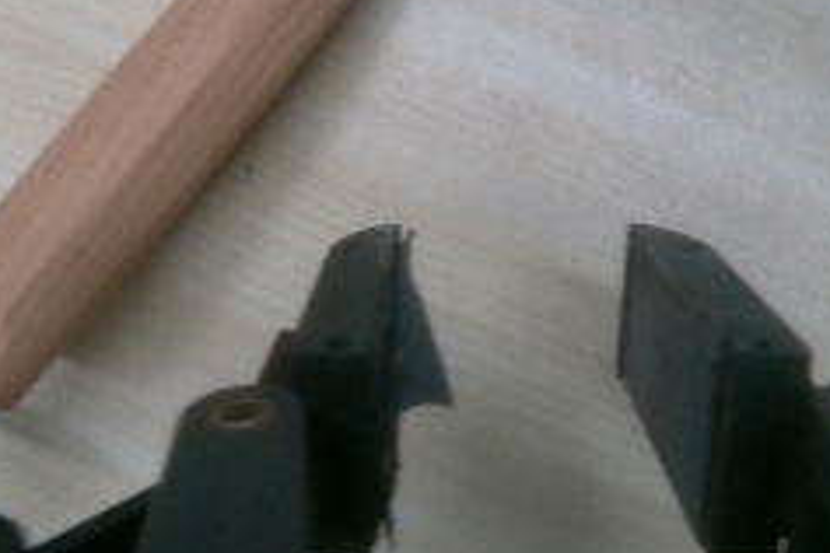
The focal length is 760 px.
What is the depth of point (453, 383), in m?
0.13
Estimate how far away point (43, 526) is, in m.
0.14
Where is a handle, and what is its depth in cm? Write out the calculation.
Position in the image: (85, 211)
Opposite edges: (130, 54), (234, 143)
Apparent size = √((234 − 130)² + (143 − 54)²) = 137 px
True size ≈ 2.2 cm
Depth = focal length × true size / apparent size = 760 × 2.2 / 137 = 12.2 cm
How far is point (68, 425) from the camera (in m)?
0.14
